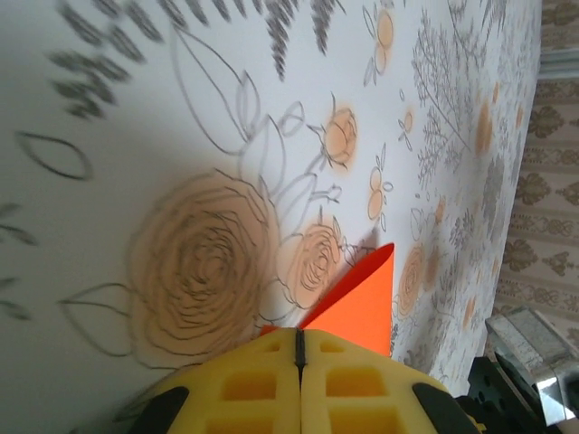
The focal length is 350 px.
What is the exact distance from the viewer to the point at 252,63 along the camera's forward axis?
0.240 ft

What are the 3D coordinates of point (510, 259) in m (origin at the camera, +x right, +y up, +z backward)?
(0.450, -0.087, -0.721)

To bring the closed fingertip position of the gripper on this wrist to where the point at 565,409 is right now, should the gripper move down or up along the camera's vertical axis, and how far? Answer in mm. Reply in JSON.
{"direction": "down", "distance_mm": 51}

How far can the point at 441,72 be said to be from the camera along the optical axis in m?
0.18

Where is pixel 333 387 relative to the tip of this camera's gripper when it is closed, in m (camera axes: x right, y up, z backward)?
(0.006, 0.000, 0.023)

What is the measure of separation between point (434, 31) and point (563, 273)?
71.1 centimetres

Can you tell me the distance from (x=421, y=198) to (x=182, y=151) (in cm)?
15.0

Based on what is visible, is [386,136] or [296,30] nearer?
[296,30]

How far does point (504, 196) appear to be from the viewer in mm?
524

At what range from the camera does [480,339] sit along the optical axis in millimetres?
583

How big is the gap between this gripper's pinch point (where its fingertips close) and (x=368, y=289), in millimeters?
46

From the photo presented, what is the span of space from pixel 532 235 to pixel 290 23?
79.4cm

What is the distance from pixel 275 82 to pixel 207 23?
2.1cm

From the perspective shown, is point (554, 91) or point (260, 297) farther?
point (554, 91)

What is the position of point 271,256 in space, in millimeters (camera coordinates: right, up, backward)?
(-5, -10, -89)

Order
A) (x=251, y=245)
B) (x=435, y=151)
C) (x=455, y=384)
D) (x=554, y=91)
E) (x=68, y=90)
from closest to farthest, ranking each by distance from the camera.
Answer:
(x=68, y=90), (x=251, y=245), (x=435, y=151), (x=455, y=384), (x=554, y=91)

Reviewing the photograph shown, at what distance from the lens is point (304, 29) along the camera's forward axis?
85 millimetres

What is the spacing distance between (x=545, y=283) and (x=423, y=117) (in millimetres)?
700

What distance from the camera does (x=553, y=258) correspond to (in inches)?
26.85

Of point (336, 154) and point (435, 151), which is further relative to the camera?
point (435, 151)

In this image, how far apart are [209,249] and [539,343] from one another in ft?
0.56

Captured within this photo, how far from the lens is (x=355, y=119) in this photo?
4.43 inches

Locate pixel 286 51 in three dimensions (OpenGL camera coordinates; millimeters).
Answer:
(-1, 38, -81)

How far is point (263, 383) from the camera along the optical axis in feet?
0.23

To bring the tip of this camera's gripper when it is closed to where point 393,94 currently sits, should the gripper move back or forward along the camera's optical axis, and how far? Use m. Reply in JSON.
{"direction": "forward", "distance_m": 0.040}

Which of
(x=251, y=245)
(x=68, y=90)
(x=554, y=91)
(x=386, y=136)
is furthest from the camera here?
(x=554, y=91)

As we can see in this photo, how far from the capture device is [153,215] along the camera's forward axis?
0.198 feet
